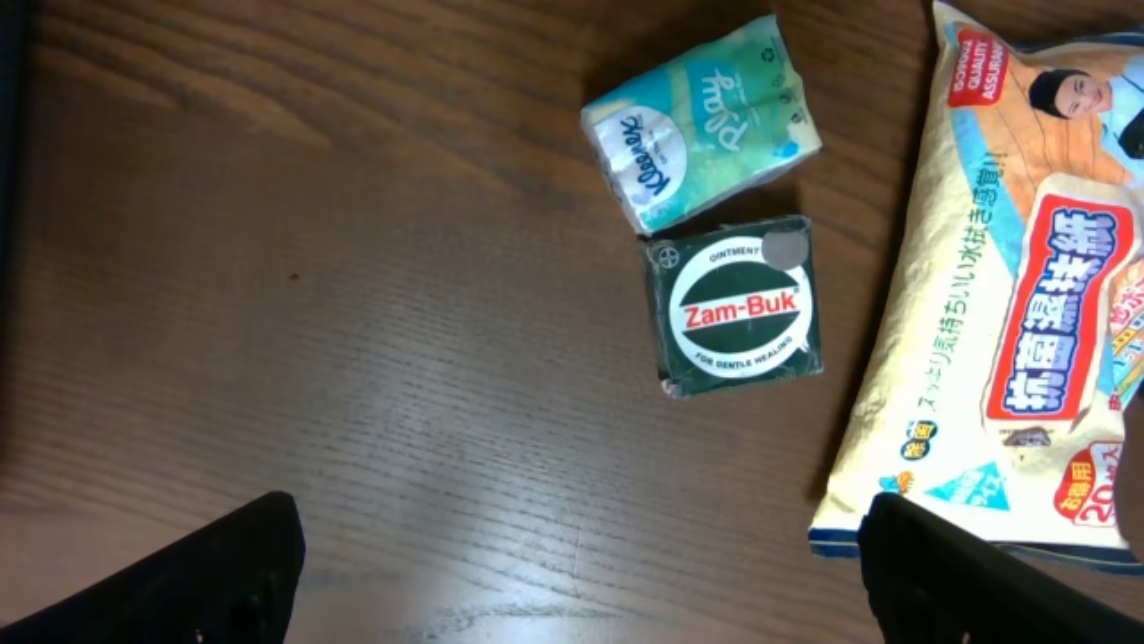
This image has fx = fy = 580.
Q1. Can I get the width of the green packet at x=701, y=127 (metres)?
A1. 0.051

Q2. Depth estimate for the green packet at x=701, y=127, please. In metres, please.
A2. 0.203

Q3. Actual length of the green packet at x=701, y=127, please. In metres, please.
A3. 0.076

